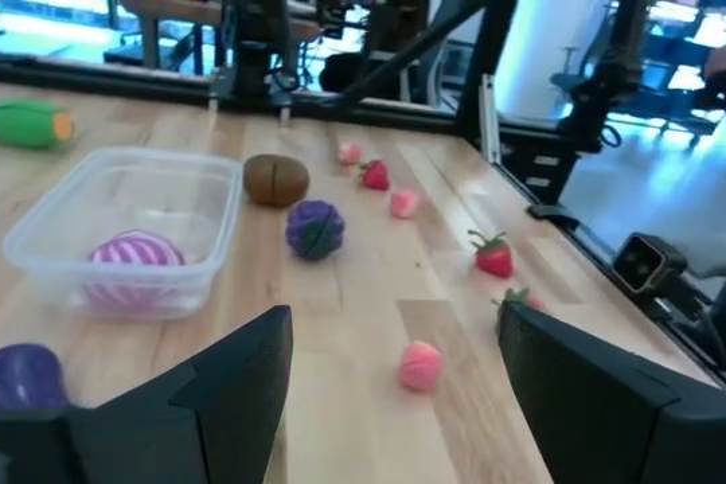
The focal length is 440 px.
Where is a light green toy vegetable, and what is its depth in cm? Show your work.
Position in the image: (24, 123)
Edge pixels: (24, 100), (24, 147)
Apparent size = 147 − 100 = 47 px
True size ≈ 4.7 cm
Depth = focal length × true size ÷ apparent size = 440 × 4.7 ÷ 47 = 44.0 cm
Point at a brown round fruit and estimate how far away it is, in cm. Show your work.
Position in the image: (276, 180)
Edge pixels: (276, 155), (276, 206)
Apparent size = 206 − 155 = 51 px
True size ≈ 4.9 cm
Depth = focal length × true size ÷ apparent size = 440 × 4.9 ÷ 51 = 42.3 cm
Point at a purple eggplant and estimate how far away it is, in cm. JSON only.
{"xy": [19, 375], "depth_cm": 20.0}
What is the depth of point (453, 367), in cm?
29.4
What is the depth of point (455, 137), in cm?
75.4
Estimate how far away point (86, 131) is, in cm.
51.5
